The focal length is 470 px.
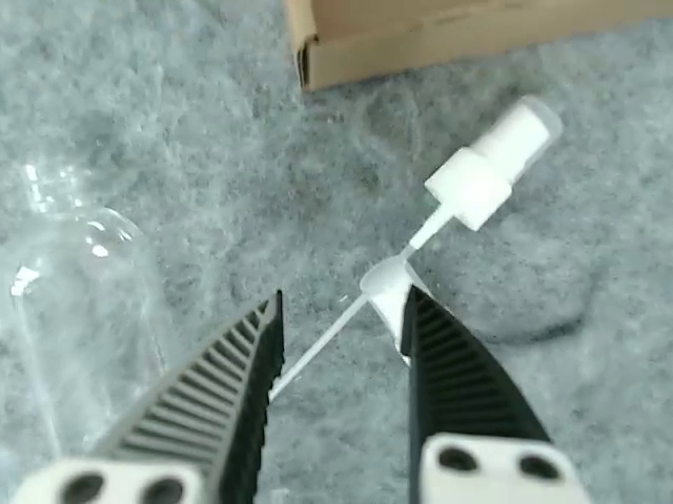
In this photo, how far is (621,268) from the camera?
16.0 centimetres

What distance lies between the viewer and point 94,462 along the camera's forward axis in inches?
2.95

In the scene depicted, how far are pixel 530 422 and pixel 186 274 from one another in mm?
116

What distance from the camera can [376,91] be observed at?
0.153 metres

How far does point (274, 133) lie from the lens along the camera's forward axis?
0.155m

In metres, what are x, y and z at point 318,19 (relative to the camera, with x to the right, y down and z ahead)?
(-0.006, -0.075, 0.151)

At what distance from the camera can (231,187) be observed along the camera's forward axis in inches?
6.18

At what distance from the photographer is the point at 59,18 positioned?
152mm

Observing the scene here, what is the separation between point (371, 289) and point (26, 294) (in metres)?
0.117

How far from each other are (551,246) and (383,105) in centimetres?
7.3

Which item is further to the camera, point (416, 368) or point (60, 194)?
point (60, 194)

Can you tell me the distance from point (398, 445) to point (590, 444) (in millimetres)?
69

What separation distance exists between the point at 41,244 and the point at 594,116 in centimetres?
18.6

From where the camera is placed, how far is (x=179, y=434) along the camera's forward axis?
8.5 cm

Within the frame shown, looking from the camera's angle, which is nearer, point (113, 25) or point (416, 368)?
point (416, 368)

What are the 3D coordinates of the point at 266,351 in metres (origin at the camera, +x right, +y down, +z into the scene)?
(-0.016, 0.022, 0.113)

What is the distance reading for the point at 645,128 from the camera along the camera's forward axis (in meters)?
0.153

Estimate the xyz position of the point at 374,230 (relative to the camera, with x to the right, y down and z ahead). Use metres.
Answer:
(0.013, -0.009, 0.159)

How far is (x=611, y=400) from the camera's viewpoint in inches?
6.62

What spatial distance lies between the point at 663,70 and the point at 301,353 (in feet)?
0.489
